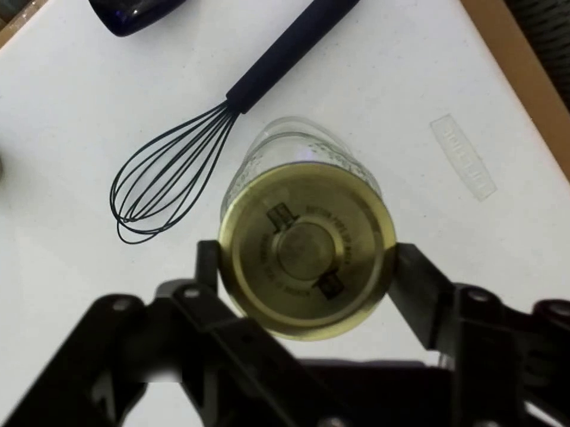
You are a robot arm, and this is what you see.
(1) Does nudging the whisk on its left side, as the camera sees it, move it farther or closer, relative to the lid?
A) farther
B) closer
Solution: B)
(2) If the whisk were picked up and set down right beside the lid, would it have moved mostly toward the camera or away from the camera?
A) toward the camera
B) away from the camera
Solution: A)
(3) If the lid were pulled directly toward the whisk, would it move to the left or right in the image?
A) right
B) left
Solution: B)
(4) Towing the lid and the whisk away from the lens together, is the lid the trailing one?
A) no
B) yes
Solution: B)
